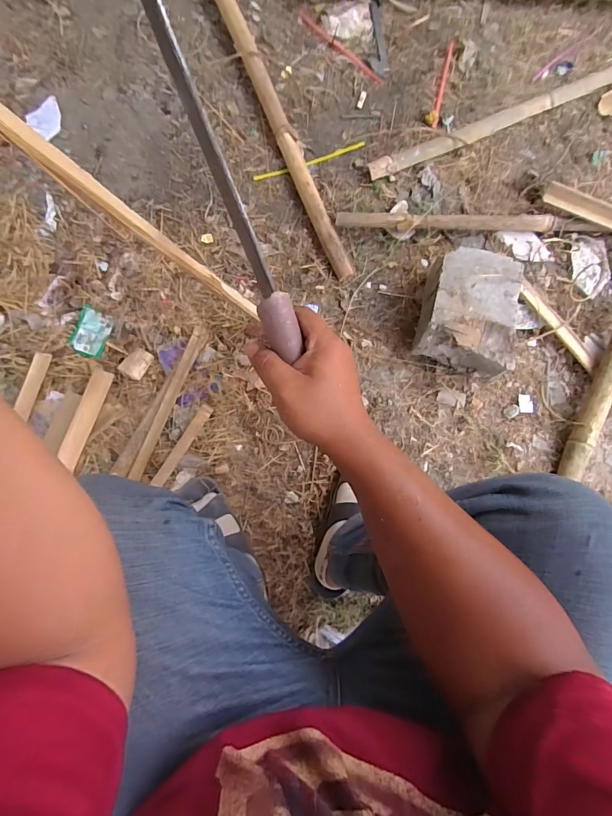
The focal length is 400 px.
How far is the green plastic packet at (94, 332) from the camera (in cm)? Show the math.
Edges: (99, 312), (82, 356)
Actual span ≈ 8.9 cm
Span in pixels = sqrt((99 - 82)^2 + (356 - 312)^2) = 47 px
Distance = focal length * actual span / span in pixels = 400 * 8.9 / 47 = 75.7 cm
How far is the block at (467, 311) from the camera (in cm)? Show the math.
Edges: (483, 249), (458, 369)
Actual span ≈ 22.4 cm
Span in pixels = sqrt((483 - 458)^2 + (369 - 249)^2) = 123 px
Distance = focal length * actual span / span in pixels = 400 * 22.4 / 123 = 72.8 cm
